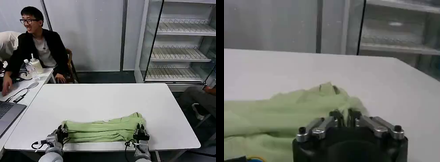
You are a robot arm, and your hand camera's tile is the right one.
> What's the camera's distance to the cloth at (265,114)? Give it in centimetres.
around 23.1 cm
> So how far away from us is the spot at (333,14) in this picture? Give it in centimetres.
around 174.7 cm
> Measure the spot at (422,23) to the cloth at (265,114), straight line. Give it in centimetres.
around 194.8 cm
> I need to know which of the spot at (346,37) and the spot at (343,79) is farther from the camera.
the spot at (346,37)
